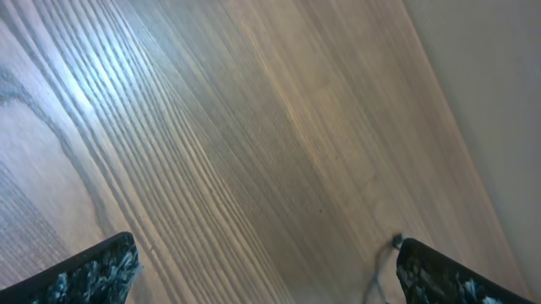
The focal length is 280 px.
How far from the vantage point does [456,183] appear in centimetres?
54.1

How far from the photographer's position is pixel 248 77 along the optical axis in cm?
34.2

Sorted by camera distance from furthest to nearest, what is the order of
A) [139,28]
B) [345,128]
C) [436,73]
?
[436,73]
[345,128]
[139,28]

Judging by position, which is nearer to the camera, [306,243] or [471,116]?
[306,243]

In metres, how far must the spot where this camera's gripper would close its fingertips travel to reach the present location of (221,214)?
0.22

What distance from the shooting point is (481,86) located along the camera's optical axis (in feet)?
1.71

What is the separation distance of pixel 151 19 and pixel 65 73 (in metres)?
0.10

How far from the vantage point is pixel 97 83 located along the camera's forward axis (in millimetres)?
262

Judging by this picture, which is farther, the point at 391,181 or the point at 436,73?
the point at 436,73

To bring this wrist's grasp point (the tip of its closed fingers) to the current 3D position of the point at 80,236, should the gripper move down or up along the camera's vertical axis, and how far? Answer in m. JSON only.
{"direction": "down", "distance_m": 0.040}

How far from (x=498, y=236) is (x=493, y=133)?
23.1cm

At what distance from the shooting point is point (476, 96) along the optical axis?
536mm

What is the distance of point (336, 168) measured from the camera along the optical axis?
0.39 metres

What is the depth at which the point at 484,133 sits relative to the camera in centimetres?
56.0

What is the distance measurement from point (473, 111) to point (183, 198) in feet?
1.93

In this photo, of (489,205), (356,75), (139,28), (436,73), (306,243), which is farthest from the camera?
(489,205)

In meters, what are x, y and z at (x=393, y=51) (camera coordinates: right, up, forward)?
(0.222, 0.183, 0.494)

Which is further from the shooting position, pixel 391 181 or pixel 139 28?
pixel 391 181

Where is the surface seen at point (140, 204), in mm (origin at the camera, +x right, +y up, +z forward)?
(-128, -51, 267)

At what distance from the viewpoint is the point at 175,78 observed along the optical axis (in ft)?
0.98

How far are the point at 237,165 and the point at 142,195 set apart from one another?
10.5cm

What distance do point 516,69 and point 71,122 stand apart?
65.9cm

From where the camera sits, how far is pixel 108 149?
0.26 metres

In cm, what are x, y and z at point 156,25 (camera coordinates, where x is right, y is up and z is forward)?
(-12.4, 13.8, 29.6)

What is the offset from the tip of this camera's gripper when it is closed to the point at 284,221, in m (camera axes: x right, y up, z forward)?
(0.018, -0.052, 0.246)

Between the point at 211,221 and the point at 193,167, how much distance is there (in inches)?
2.45

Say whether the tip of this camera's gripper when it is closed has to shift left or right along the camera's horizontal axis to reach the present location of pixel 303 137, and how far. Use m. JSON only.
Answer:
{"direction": "right", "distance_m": 0.045}
